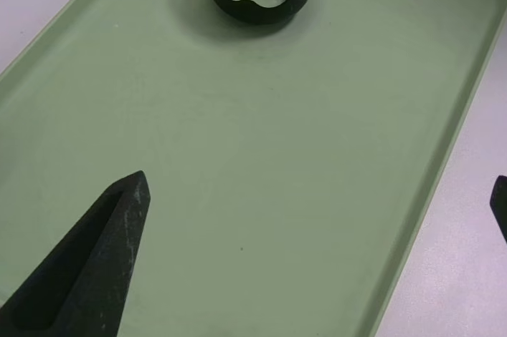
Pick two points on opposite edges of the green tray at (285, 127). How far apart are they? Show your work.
Physical span: about 27.1 cm
Opposite edges: (19, 56), (419, 224)
Span in the image = sqrt((419 - 19)^2 + (224 - 56)^2) = 434 px
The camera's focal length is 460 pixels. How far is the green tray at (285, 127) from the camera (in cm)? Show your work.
Depth = focal length * physical span / span in the image = 460 * 27.1 / 434 = 28.7 cm
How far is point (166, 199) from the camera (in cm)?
27.3
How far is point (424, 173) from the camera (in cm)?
29.6
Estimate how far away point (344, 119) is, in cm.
30.5
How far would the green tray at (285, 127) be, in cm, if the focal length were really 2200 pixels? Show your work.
Depth = focal length * physical span / span in the image = 2200 * 27.1 / 434 = 137.4 cm
